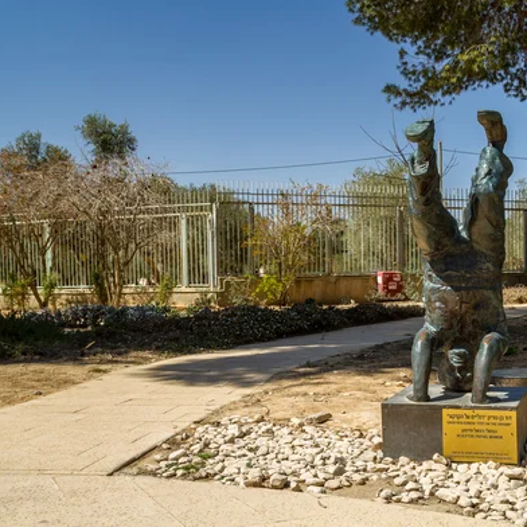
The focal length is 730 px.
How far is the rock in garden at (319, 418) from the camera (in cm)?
553.3
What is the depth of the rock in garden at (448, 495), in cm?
381.8
